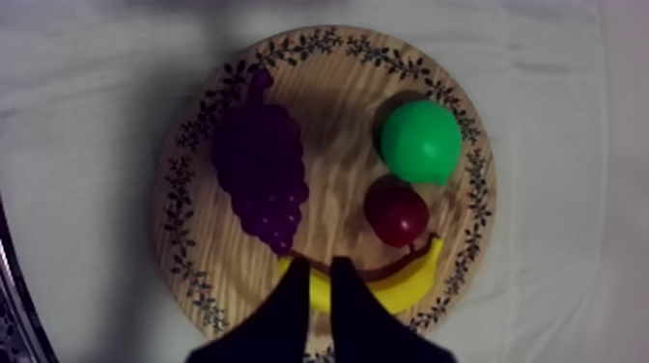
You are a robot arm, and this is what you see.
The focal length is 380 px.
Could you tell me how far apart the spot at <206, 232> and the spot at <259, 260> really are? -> 4.8 cm
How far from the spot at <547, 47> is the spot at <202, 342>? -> 45.2 cm
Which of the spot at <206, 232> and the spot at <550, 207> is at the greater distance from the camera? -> The spot at <550, 207>
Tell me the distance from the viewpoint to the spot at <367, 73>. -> 28.8 cm
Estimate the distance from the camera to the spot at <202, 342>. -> 29.0 cm
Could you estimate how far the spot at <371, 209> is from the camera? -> 29.7 cm
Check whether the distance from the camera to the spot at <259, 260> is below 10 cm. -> Nope
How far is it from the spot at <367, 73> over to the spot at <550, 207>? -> 26.8 cm
